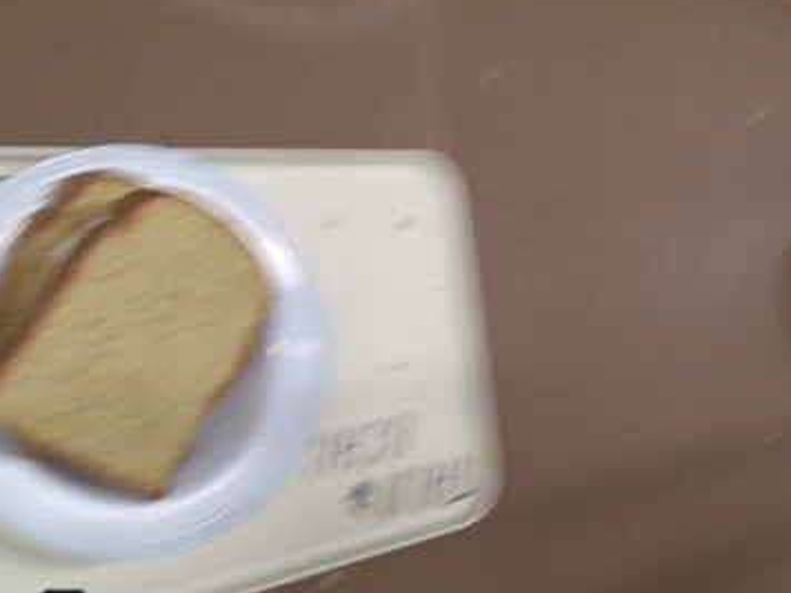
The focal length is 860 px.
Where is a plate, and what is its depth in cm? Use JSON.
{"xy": [245, 454], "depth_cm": 49.8}
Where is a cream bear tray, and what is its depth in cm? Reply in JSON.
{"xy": [398, 469], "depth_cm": 58.9}
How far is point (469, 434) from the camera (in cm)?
62.5
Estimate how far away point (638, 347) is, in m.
0.745
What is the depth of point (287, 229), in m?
0.554
